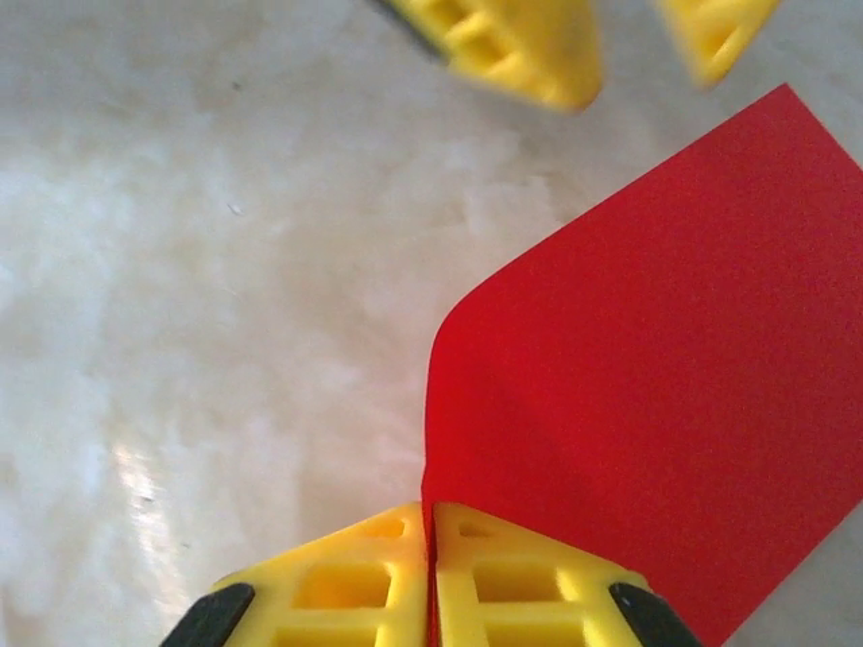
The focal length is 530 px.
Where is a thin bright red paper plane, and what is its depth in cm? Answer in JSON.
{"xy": [645, 390], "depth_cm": 14.4}
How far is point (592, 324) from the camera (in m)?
0.15
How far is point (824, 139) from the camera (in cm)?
17.7
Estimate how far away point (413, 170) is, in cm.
18.2
